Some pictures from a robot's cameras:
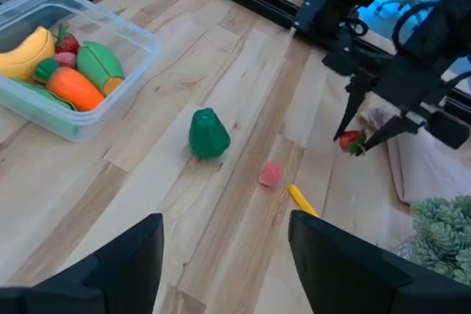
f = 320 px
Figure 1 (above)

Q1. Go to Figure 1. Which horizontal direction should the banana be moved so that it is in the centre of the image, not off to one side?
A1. right

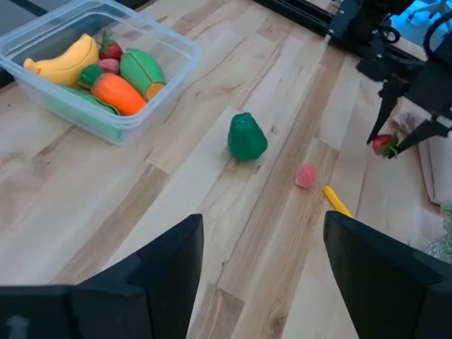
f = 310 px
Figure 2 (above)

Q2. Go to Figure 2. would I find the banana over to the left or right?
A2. left

